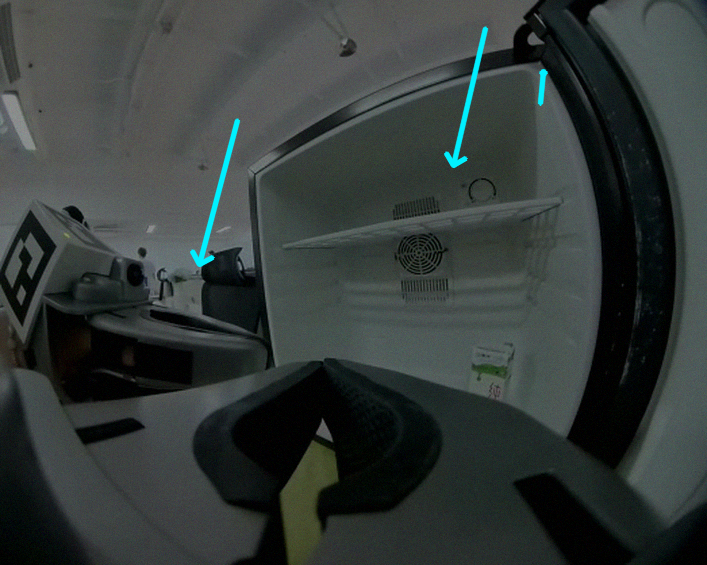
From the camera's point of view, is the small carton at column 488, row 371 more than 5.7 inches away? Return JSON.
{"estimate": true}

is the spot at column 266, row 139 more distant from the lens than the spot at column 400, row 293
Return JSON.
{"estimate": true}

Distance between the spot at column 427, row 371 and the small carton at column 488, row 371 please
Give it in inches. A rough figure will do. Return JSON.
{"estimate_in": 7}

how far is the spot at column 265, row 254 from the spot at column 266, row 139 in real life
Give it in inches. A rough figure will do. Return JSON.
{"estimate_in": 146}

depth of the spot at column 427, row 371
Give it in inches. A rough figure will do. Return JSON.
{"estimate_in": 15}

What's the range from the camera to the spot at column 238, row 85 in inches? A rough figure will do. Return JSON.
{"estimate_in": 64}

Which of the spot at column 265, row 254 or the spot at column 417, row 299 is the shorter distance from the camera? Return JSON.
{"estimate": "spot at column 265, row 254"}

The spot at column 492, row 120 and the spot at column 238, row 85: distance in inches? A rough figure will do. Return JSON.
{"estimate_in": 123}

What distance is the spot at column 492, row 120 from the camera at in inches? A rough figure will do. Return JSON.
{"estimate_in": 7}

